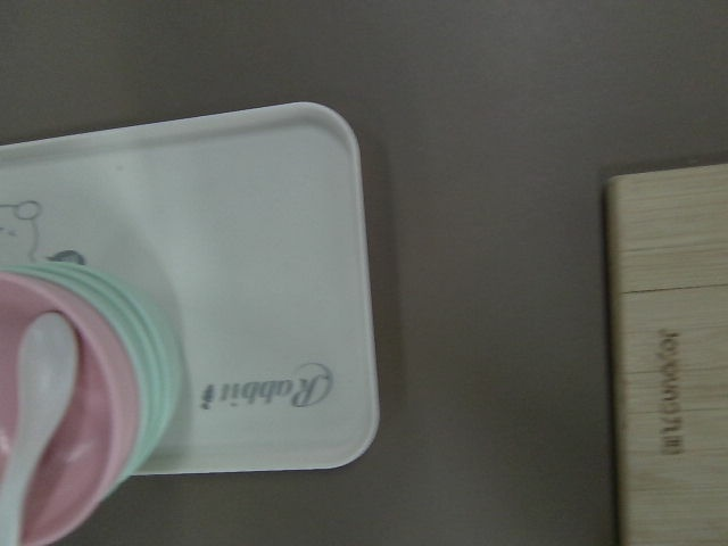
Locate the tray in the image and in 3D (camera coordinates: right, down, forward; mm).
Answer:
[250,250], at (-72, -13, 331)

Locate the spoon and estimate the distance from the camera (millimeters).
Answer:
(34, 387), 257 millimeters

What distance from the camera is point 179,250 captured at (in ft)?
1.108

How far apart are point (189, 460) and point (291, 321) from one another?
116mm

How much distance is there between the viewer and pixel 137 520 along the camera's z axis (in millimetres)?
357

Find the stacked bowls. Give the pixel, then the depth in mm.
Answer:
(158, 365), 277 mm

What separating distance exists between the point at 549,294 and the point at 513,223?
4.6 centimetres

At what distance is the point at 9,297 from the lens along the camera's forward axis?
0.257 metres

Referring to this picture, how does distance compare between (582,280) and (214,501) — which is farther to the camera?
(214,501)

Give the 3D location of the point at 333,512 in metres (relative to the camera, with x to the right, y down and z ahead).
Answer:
(-0.020, 0.154, 0.336)

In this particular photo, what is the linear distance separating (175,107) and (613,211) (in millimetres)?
269

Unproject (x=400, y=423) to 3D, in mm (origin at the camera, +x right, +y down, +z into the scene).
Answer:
(22, 94, 326)

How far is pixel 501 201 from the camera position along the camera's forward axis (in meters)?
0.308

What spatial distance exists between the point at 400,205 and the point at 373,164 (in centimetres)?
3.0

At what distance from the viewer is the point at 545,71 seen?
0.300 metres

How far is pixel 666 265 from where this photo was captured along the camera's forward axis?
0.926ft

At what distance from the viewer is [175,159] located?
1.093 ft

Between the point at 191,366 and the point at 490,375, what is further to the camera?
the point at 191,366

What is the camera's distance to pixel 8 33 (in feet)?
1.132
